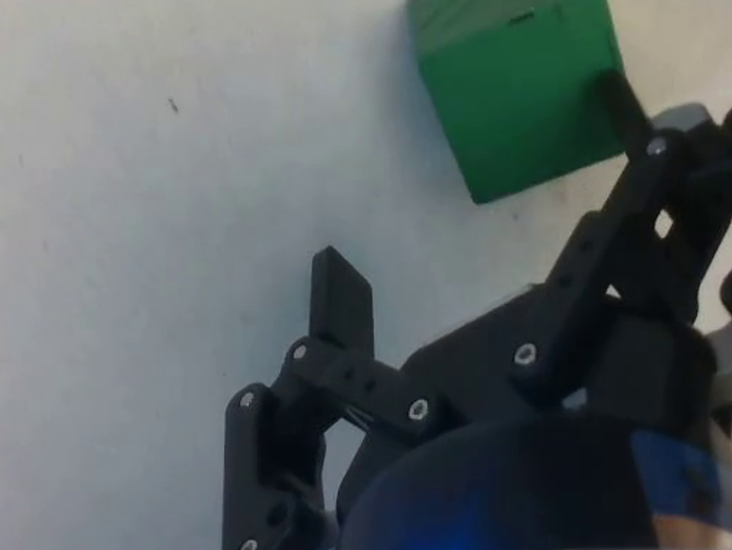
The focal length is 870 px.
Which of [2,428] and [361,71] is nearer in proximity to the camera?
[361,71]

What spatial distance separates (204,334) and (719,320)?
7.84 inches

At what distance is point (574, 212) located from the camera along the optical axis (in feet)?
1.026

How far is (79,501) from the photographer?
15.82 inches

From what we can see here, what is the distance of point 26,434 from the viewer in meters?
0.376

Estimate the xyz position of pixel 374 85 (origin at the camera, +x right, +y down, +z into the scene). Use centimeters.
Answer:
(0.3, -6.1, 28.4)

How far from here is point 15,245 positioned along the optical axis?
1.046 feet

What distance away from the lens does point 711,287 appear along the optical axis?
33.2 centimetres

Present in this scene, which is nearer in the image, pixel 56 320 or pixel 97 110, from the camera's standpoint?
pixel 97 110

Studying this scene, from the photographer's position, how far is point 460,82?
229 millimetres

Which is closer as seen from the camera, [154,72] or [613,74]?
[613,74]

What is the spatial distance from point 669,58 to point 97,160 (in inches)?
7.47

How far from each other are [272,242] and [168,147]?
0.050 meters

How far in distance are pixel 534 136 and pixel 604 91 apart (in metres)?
0.025

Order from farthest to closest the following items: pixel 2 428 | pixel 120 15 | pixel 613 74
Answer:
pixel 2 428
pixel 120 15
pixel 613 74

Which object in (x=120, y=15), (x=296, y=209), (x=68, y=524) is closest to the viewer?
(x=120, y=15)

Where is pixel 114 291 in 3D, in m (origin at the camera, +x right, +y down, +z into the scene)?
(-0.096, 0.006, 0.332)

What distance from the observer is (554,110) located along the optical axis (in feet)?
0.765

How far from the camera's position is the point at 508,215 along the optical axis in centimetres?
31.3

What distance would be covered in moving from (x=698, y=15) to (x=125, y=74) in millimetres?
178

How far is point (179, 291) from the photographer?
33.2 cm

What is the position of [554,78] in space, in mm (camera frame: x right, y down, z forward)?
(48, -50, 228)

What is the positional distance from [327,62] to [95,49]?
0.237 feet
